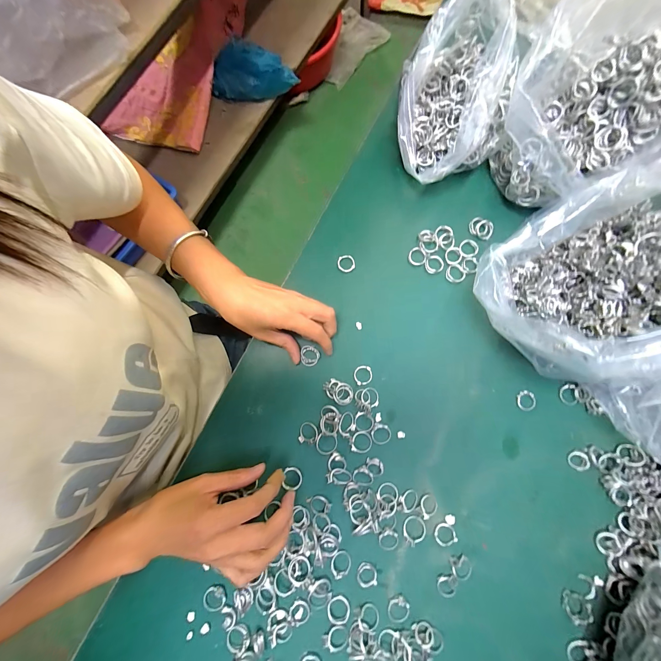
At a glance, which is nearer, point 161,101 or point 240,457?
point 240,457

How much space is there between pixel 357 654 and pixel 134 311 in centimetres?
37.4

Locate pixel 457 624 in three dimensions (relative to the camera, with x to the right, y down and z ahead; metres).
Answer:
(0.127, 0.292, 0.287)

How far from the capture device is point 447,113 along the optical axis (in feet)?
1.116

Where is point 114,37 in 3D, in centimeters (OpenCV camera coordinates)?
(-42.1, -57.2, 56.2)

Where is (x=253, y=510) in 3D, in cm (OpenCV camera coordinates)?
(-6.5, 15.3, 24.4)

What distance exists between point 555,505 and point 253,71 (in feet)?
4.235

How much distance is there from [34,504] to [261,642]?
0.250 meters

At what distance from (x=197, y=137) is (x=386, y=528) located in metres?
1.185

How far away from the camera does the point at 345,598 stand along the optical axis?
0.944 ft

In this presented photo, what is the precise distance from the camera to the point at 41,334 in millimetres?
160

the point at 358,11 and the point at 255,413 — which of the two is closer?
the point at 255,413

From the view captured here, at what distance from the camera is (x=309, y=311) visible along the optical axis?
299 millimetres

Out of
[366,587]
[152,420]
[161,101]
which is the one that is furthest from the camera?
[161,101]

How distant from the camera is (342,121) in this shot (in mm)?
1210

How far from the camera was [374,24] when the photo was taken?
1.233m

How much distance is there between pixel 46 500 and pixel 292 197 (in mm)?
1195

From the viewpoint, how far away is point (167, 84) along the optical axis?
3.322ft

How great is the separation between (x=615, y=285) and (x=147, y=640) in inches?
21.80

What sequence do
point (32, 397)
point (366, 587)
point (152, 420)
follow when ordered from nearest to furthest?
point (32, 397) → point (152, 420) → point (366, 587)

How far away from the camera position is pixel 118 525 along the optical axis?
9.85 inches

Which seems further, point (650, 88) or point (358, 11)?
point (358, 11)

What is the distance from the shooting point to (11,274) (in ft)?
0.484
